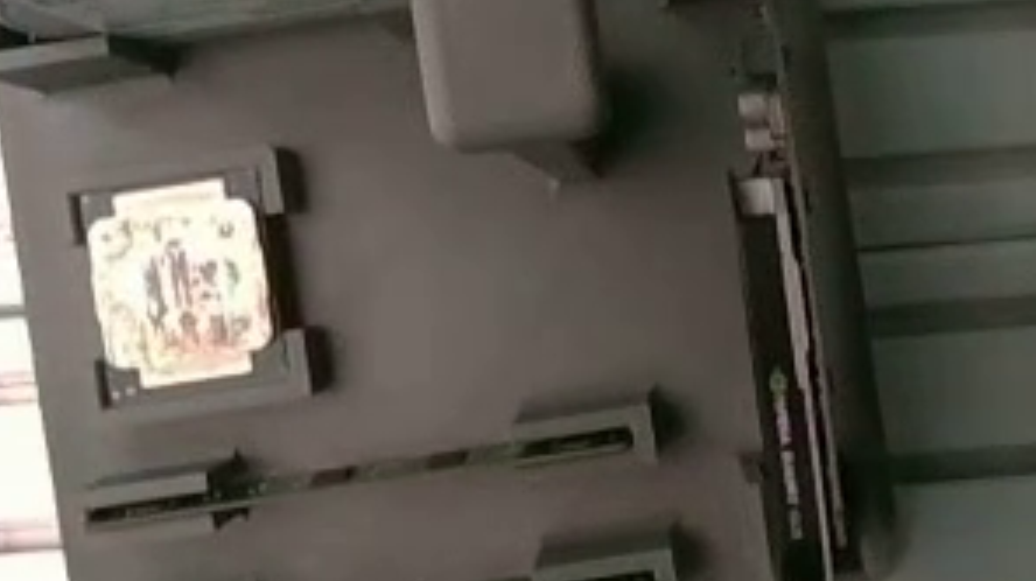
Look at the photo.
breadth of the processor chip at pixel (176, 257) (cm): 4
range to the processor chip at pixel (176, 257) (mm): 346
